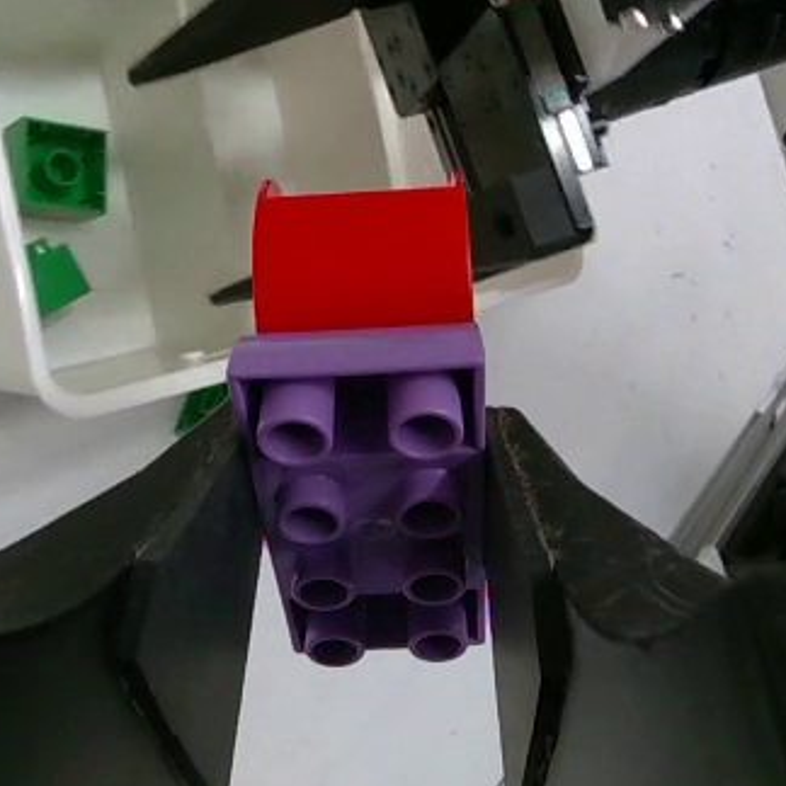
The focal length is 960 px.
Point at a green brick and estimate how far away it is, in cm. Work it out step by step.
Pixel: (57, 161)
Endpoints: (55, 122), (55, 219)
Size in pixels = 219 − 122 = 97 px
Real size ≈ 3.6 cm
Distance = focal length × real size / size in pixels = 960 × 3.6 / 97 = 35.6 cm
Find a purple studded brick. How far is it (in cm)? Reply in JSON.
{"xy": [365, 423], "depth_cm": 13.1}
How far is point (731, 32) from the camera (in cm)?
27.0
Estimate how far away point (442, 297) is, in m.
0.137
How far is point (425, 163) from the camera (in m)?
0.467
